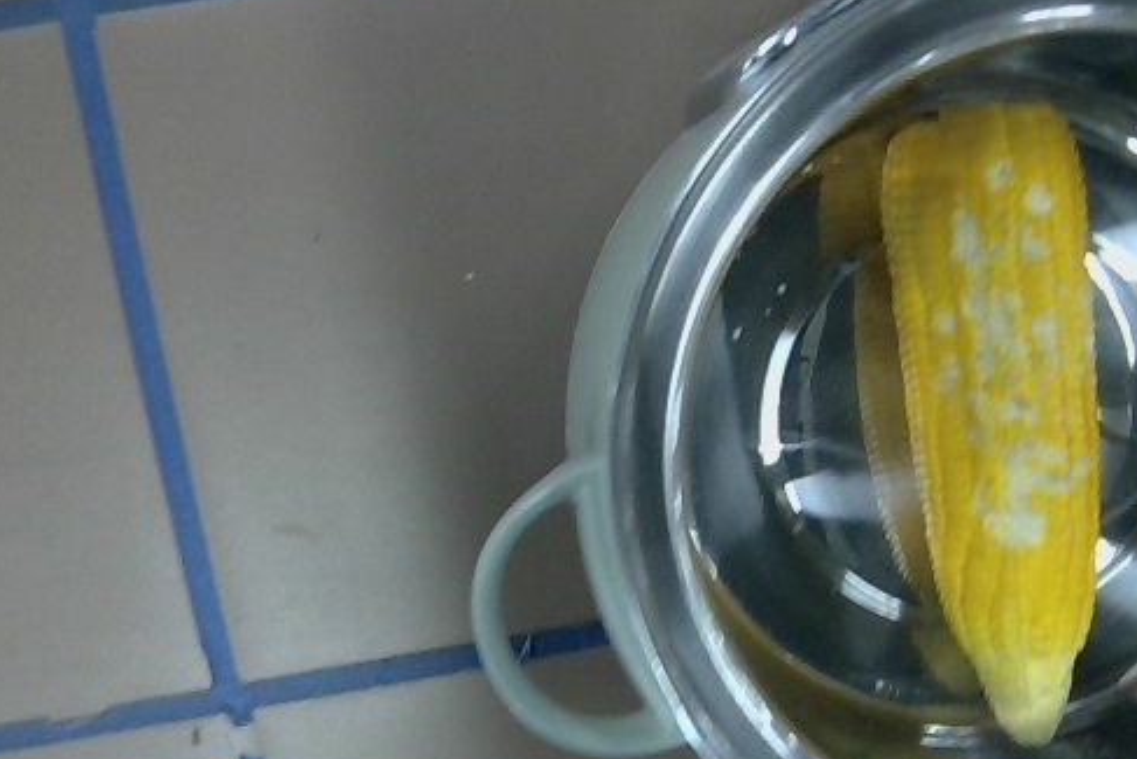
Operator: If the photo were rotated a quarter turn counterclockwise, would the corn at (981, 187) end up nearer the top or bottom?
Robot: top
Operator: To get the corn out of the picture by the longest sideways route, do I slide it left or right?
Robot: left
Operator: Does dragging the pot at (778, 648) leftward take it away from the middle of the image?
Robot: no
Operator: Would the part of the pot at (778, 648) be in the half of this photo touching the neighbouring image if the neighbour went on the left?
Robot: no
